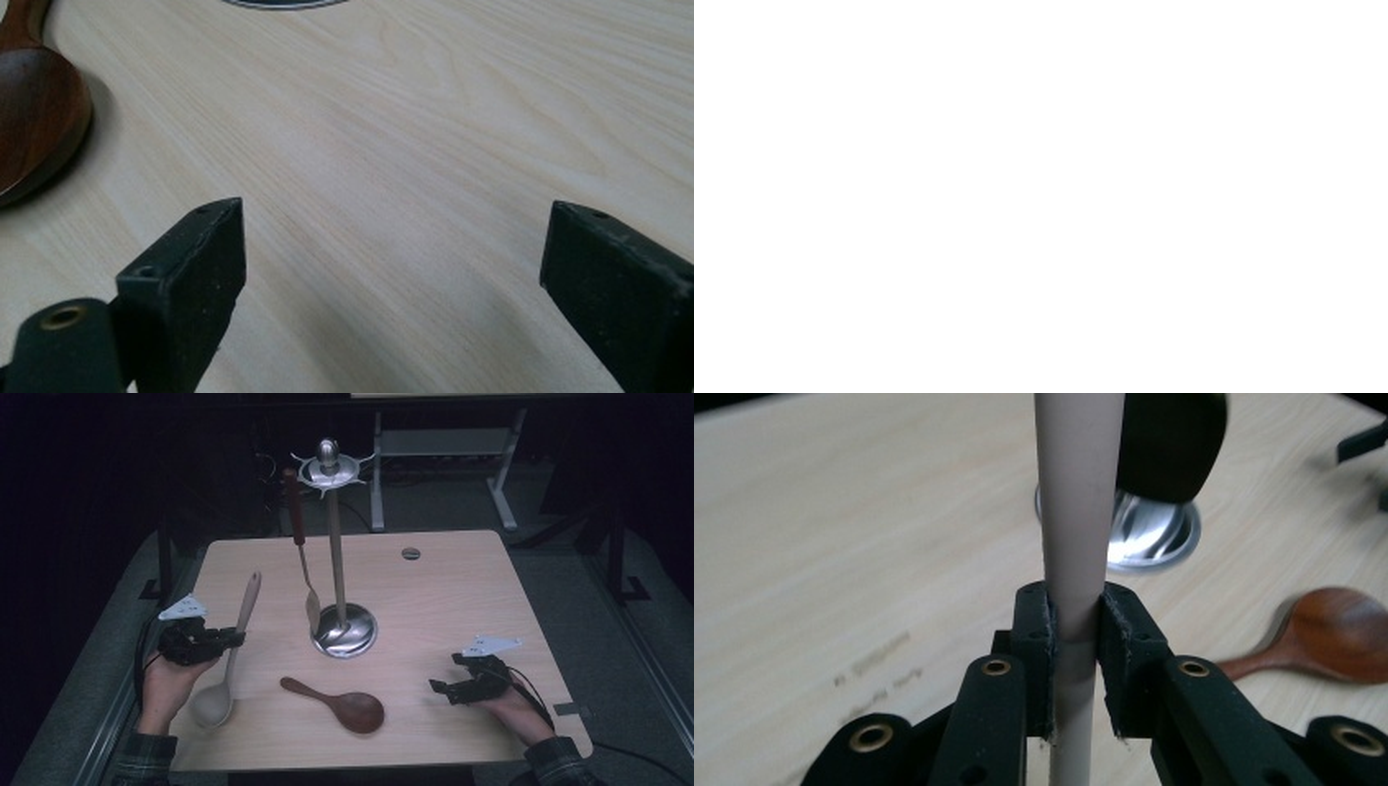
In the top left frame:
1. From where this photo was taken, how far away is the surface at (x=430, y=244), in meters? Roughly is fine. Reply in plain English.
The depth of the surface at (x=430, y=244) is 0.13 m.
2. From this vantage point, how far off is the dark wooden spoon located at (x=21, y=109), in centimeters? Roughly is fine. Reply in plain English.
The depth of the dark wooden spoon located at (x=21, y=109) is 17 cm.
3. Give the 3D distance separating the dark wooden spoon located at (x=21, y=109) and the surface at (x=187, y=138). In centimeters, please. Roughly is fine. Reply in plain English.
Taking depth into account, the dark wooden spoon located at (x=21, y=109) and the surface at (x=187, y=138) are 7 cm apart.
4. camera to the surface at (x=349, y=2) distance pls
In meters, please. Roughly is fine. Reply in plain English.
The depth of the surface at (x=349, y=2) is 0.21 m.
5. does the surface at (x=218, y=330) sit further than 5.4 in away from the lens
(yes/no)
No.
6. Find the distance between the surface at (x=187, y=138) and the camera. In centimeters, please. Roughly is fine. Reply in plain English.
Relative to the camera, the surface at (x=187, y=138) sits at a depth of 17 cm.
